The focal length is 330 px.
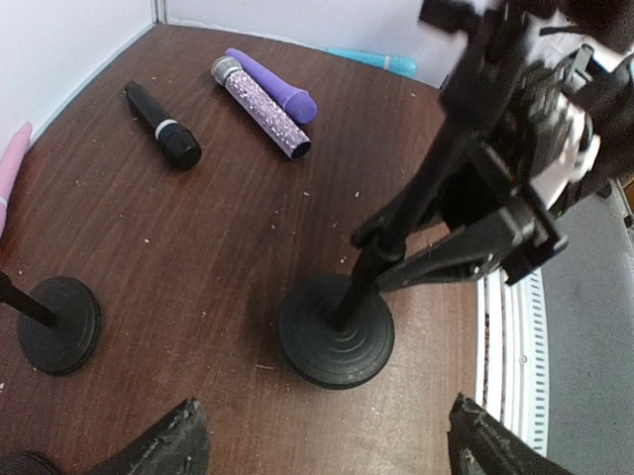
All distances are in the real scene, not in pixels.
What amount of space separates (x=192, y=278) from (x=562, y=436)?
0.52 meters

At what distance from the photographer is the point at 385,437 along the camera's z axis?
11.81 inches

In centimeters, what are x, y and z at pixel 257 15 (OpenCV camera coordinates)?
(-15.6, -52.6, 62.1)

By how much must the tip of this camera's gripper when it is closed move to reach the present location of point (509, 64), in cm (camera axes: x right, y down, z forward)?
(6.4, -11.8, 0.1)

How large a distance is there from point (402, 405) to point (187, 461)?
0.949 ft

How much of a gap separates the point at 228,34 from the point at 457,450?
0.77 meters

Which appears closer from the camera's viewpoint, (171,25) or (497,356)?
(497,356)

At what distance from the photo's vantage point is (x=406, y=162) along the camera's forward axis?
494 millimetres

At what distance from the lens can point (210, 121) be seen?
0.46 m

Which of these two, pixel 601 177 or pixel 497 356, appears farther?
pixel 497 356

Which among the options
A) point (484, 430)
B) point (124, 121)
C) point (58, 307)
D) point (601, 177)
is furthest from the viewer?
point (124, 121)

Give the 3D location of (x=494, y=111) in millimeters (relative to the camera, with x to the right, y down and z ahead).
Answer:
(61, -50, 104)

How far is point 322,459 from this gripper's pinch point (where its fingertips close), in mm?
241

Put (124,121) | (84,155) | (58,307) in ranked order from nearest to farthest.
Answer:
(58,307) < (84,155) < (124,121)

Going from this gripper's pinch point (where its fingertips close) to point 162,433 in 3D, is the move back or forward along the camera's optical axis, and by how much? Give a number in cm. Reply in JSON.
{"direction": "back", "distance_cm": 2.4}

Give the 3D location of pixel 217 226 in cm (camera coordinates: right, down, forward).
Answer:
(-12.7, -2.5, 37.6)

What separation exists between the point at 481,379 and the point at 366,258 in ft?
0.91

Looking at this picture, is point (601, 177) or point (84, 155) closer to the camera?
point (601, 177)

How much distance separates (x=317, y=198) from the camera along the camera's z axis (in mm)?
424

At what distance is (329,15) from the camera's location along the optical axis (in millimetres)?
603

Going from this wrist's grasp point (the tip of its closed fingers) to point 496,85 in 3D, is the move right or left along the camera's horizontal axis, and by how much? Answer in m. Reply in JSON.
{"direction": "right", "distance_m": 0.060}

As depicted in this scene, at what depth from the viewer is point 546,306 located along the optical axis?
0.42m

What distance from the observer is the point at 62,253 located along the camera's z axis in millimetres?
315

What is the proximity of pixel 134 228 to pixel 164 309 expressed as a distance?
0.11m

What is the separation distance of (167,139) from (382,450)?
1.437 feet

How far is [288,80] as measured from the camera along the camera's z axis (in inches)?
21.23

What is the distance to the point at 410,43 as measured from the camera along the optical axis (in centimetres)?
62.7
